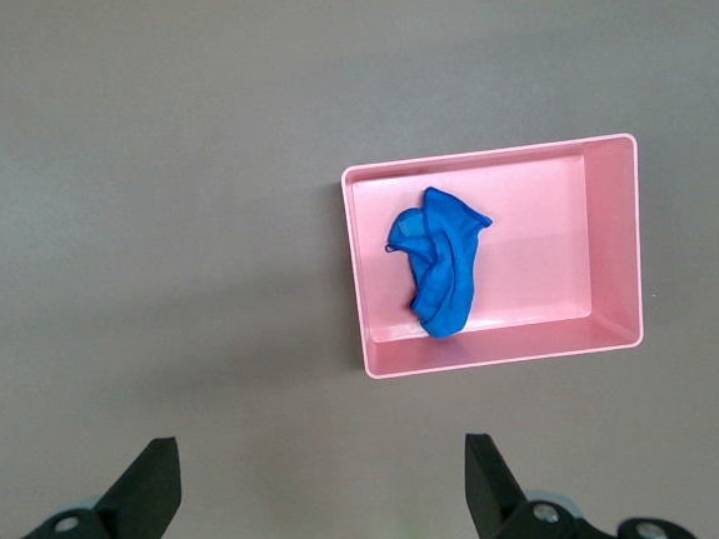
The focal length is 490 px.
What depth does the camera see the pink bin at (x=620, y=243) at (cm)? 56.3cm
i need the depth for the cloth at (x=442, y=268)
In cm, please. 60.3cm
the camera and the point at (x=480, y=368) more than 30cm apart? Reply YES or NO. YES
